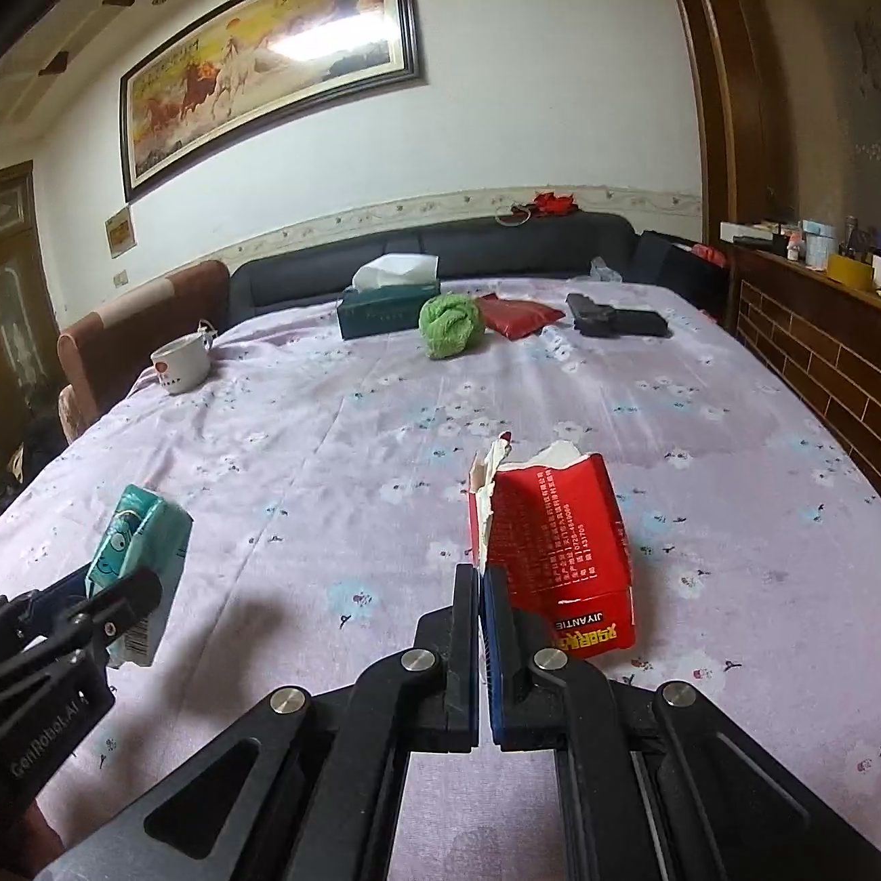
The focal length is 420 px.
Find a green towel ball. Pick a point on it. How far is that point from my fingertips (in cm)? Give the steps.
Where the fingertips would meet: pixel (475, 583), depth ≈ 12.9 cm
Green towel ball: pixel (451, 324), depth ≈ 41.8 cm
Ahead = object depth − fingertip depth = 41.8 − 12.9 = 28.9 cm
Right of the fingertips ≈ -2.3 cm
Down from the fingertips ≈ -18.7 cm
Total distance = √(ahead² + right² + down²) = √(28.9² + (-2.3)² + (-18.7)²) = 34.5 cm
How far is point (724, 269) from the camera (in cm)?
104.1
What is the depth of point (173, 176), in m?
1.40
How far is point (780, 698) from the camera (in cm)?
11.5
